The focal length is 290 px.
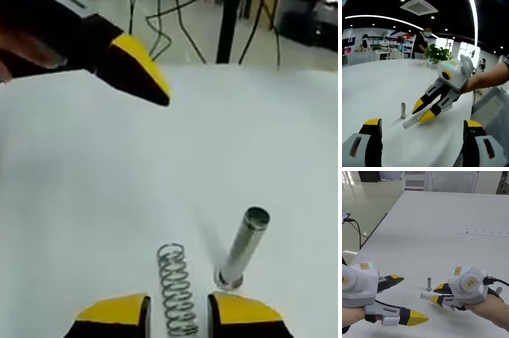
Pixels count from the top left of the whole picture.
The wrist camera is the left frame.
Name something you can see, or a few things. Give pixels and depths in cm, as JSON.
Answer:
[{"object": "spring", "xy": [174, 287], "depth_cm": 14.4}, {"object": "metal pin", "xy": [241, 247], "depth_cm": 12.8}]

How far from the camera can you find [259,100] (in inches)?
13.64

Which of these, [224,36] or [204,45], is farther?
[204,45]

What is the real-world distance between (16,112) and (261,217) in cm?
28.7

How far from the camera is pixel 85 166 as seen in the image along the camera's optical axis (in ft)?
0.731

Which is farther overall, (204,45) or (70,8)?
(204,45)

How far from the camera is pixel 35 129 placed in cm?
26.1

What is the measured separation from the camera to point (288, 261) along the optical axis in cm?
16.3

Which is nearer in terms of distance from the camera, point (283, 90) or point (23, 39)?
point (23, 39)

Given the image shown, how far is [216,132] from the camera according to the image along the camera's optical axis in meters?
0.275

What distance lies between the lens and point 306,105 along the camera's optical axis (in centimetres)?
35.2

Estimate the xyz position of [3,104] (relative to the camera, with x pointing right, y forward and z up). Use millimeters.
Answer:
(-204, 303, 80)

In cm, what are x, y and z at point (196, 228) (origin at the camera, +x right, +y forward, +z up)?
(1.7, 18.2, -3.8)

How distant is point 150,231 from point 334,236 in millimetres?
133

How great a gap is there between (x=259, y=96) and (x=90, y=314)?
0.340 m

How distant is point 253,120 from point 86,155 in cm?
18.0

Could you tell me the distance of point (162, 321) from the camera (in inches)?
5.17

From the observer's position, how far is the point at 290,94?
1.230ft
